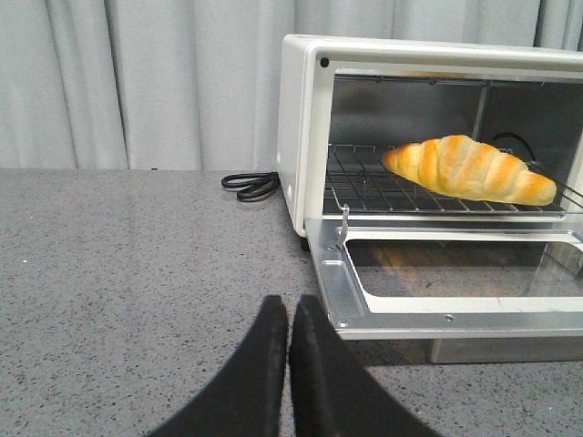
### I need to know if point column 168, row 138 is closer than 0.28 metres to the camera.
No.

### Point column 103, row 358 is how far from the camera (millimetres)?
308 millimetres.

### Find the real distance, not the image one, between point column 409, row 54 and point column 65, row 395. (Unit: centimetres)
35.1 centimetres.

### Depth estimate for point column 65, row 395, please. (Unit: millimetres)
277 millimetres.

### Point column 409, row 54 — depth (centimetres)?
37.5 centimetres.

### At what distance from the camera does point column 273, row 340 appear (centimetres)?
8.8 centimetres.

